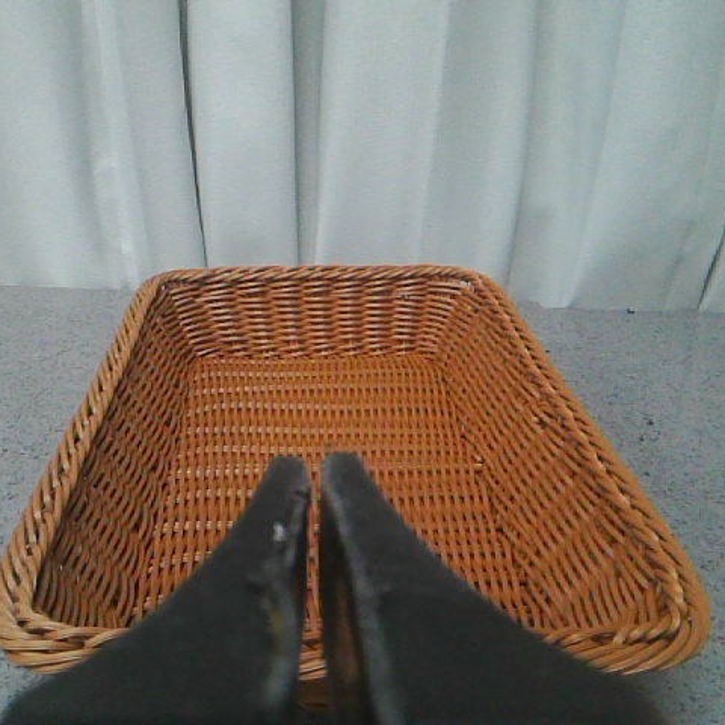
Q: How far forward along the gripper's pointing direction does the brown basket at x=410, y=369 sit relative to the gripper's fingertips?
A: 14.3 inches
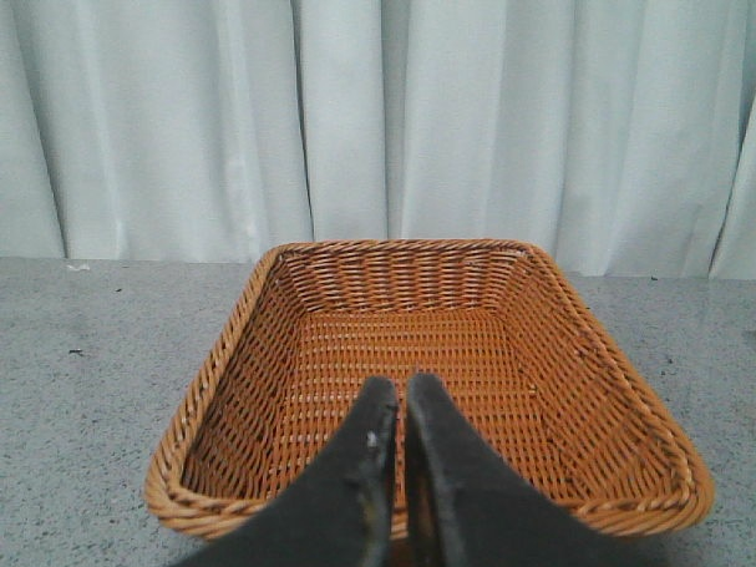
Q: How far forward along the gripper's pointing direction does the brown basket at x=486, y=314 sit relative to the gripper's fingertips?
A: 15.3 inches
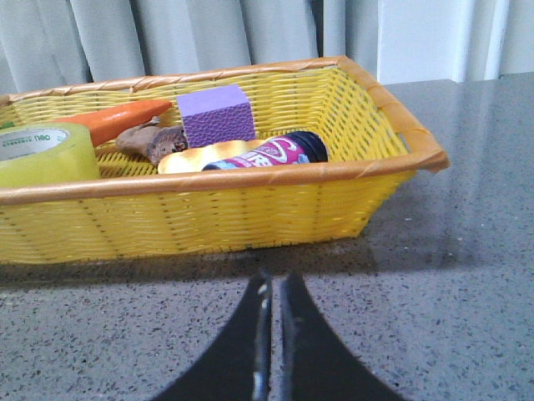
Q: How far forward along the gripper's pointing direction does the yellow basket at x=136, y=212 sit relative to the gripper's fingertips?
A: 3.9 inches
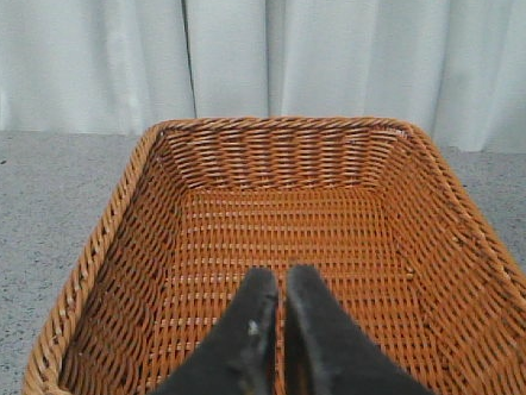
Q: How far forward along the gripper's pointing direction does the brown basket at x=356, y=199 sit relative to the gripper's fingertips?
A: 14.3 inches
